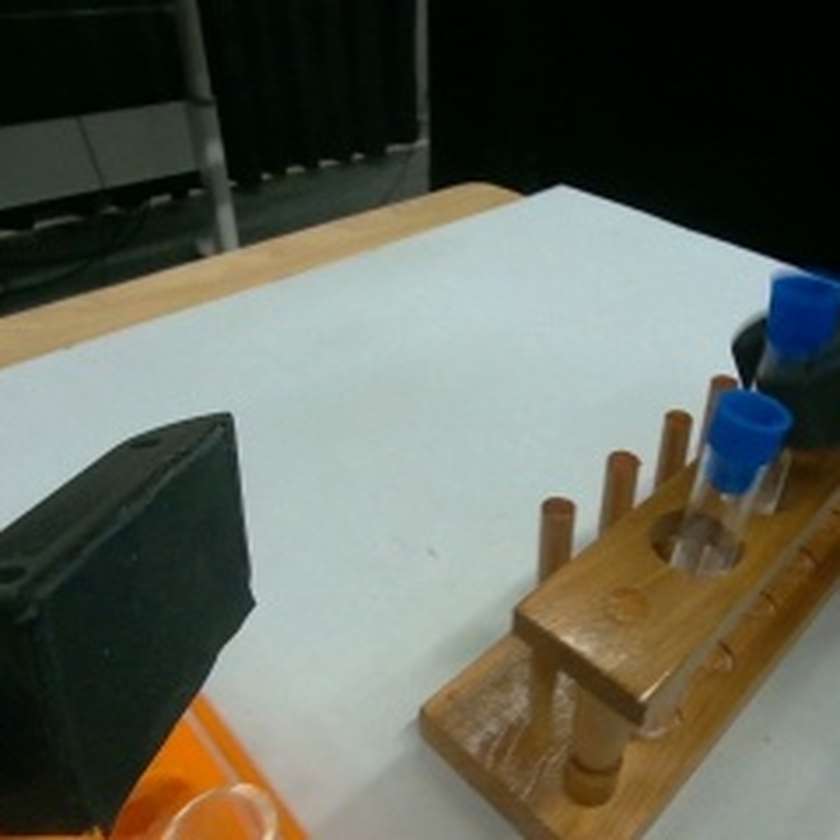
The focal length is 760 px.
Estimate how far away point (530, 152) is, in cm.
138.5
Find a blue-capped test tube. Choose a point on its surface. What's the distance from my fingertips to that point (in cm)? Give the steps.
Where the fingertips would meet: pixel (586, 472), depth ≈ 11.4 cm
Blue-capped test tube: pixel (750, 414), depth ≈ 16.9 cm
Forward = object depth - fingertip depth = 16.9 - 11.4 = 5.5 cm
Right of the fingertips ≈ 4.1 cm
Down from the fingertips ≈ -0.9 cm
Total distance = √(forward² + right² + down²) = √(5.5² + 4.1² + (-0.9)²) = 6.9 cm
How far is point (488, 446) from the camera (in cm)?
34.9
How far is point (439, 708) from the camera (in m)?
0.223
